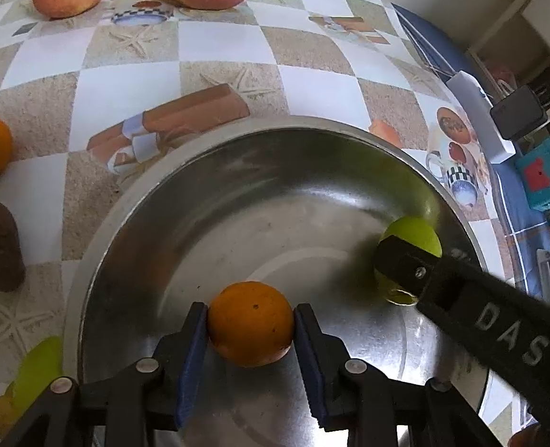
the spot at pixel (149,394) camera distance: 6.4 centimeters
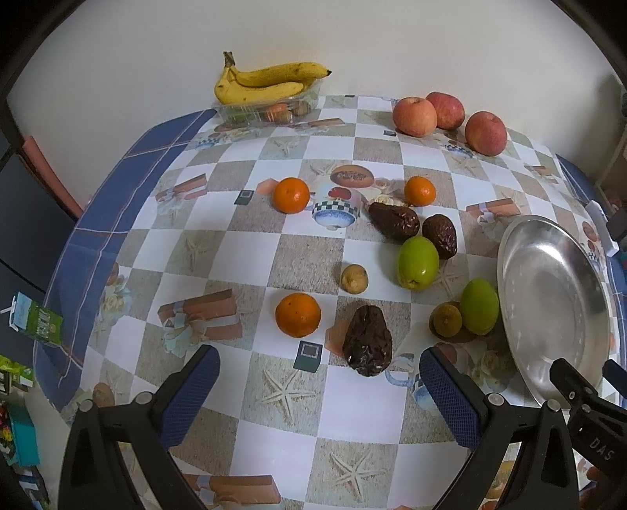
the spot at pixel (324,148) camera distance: 29.6 centimeters
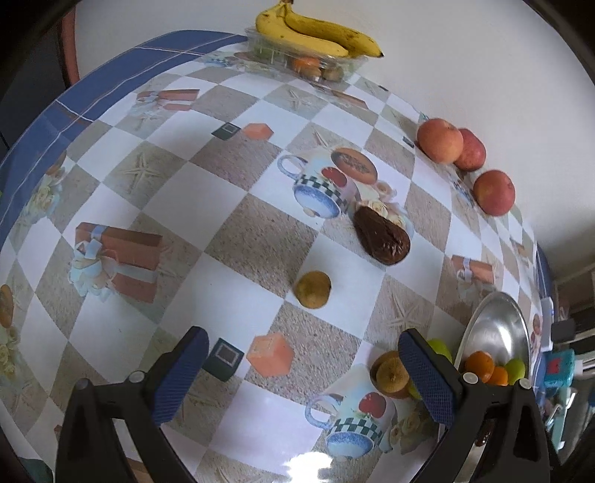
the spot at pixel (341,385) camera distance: 14.1 centimeters
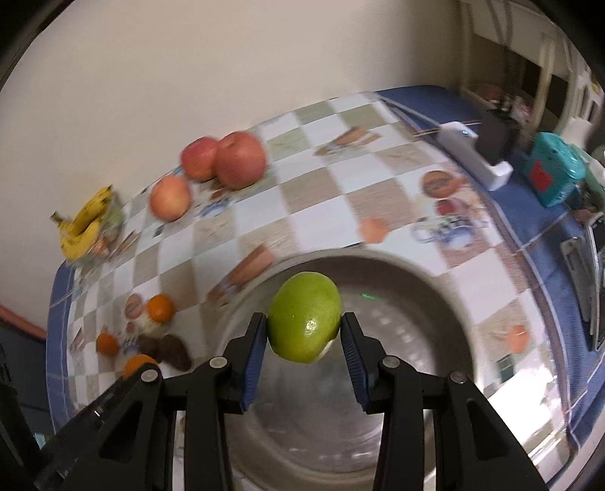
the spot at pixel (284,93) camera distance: 33.3 centimeters
